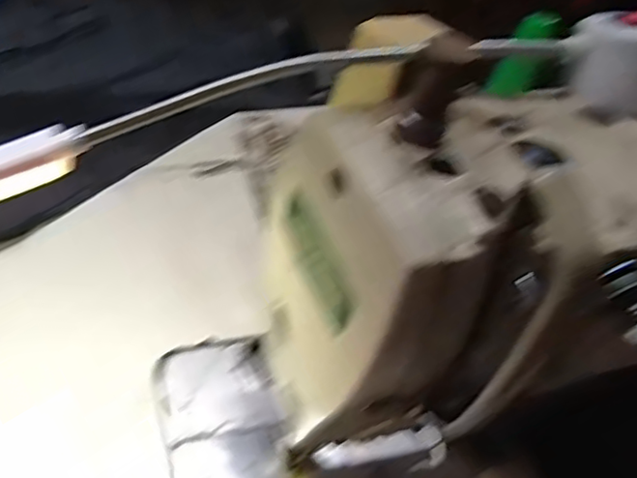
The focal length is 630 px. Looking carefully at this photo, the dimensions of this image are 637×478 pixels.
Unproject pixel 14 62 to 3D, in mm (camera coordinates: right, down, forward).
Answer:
(-399, -231, 746)

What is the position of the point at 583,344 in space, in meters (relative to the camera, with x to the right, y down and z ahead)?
(0.082, 0.033, 0.229)

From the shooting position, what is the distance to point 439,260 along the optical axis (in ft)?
0.618

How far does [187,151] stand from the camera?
54.2 centimetres

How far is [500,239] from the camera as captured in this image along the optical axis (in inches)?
7.57

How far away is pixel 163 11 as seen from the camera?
2.607ft

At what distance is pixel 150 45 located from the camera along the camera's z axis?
79.9 centimetres

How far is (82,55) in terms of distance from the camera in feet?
2.551

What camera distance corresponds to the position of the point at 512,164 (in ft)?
0.692

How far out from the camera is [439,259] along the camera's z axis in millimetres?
188

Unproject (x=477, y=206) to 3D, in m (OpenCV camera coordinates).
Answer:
(0.044, -0.010, 0.197)

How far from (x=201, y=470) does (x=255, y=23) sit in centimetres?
156.4

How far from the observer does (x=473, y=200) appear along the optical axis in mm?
198
